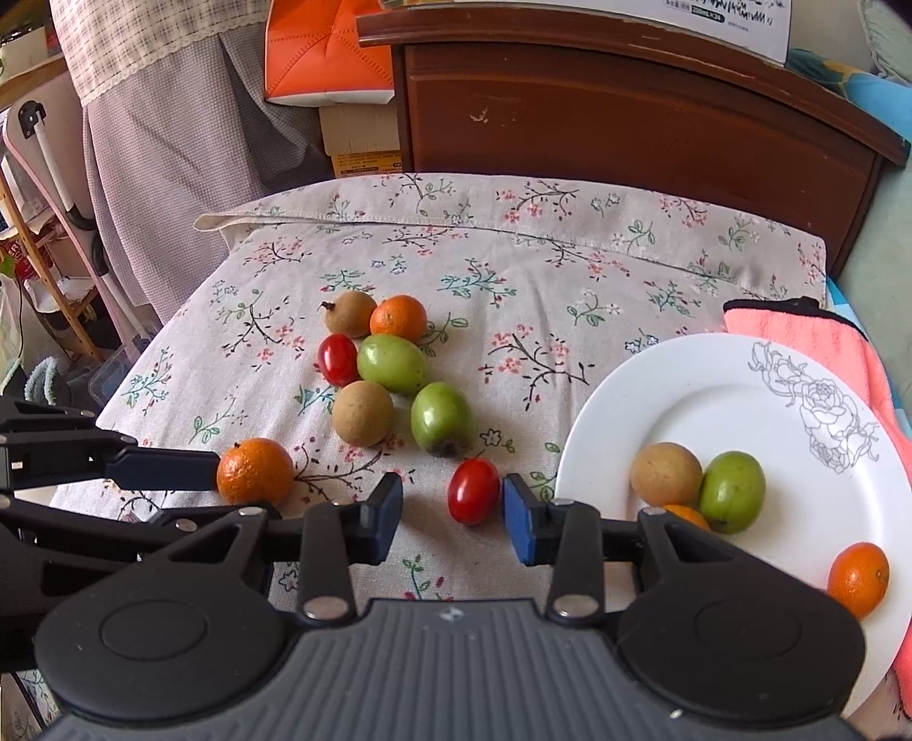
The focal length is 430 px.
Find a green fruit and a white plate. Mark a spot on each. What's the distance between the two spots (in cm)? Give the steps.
Green fruit: pixel (391, 361), depth ≈ 19.4 cm
White plate: pixel (713, 394), depth ≈ 18.4 cm
Difference across the image ≈ 16.0 cm
Depth difference = 19.4 - 18.4 = 1.0 cm
Straight-line distance = √(difference across the image² + depth difference²) = √(16.0² + 1.0²) = 16.0 cm
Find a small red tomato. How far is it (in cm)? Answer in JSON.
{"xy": [473, 492], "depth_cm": 14.7}
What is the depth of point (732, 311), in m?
0.224
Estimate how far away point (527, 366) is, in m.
0.215
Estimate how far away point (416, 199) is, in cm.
32.0
